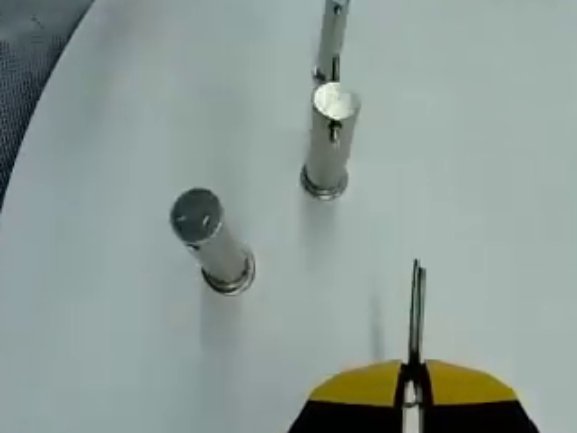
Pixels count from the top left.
- nearer item, the spot at pixel 270,70 vs the spot at pixel 405,261: the spot at pixel 405,261
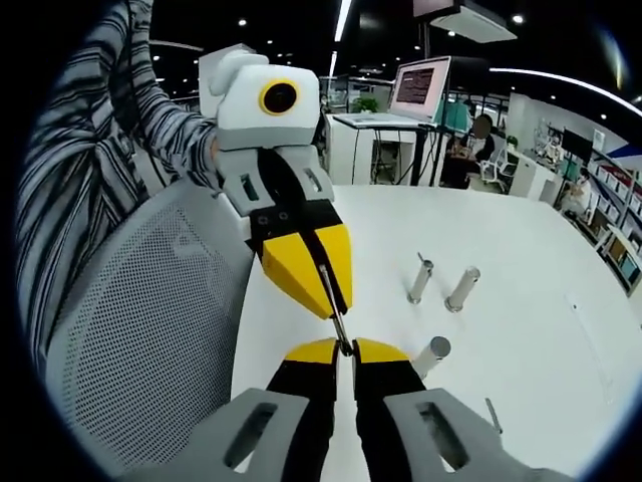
- nearer item, the spot at pixel 201,367 vs the spot at pixel 282,71: the spot at pixel 282,71
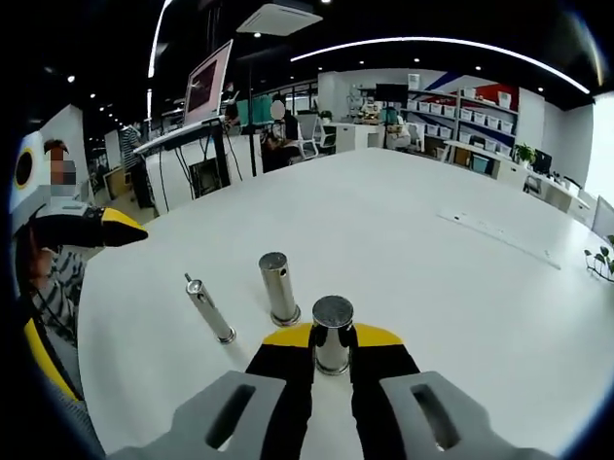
- nearer item, the taller pin near 280,286 vs the spot at pixel 440,167: the taller pin near 280,286
